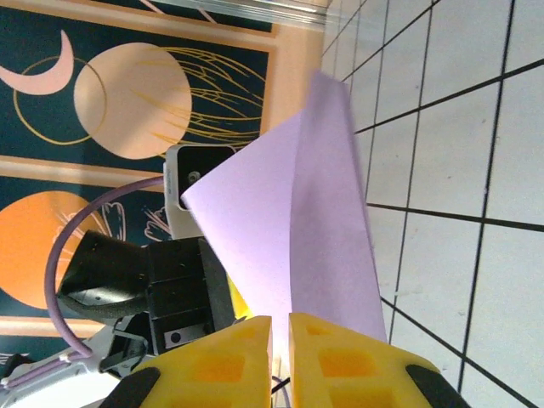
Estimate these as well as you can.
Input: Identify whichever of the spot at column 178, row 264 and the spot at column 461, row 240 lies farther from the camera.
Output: The spot at column 461, row 240.
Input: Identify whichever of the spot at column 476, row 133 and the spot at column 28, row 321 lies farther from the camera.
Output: The spot at column 28, row 321.
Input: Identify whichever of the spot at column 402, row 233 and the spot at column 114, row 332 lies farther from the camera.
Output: The spot at column 402, row 233.
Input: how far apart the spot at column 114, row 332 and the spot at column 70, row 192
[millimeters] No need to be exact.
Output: 568mm.
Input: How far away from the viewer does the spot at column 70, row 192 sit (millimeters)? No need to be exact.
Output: 738mm.
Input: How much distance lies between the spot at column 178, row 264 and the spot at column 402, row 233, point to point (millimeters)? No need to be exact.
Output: 232mm.
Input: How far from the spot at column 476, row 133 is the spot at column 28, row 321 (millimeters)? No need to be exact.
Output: 907mm.
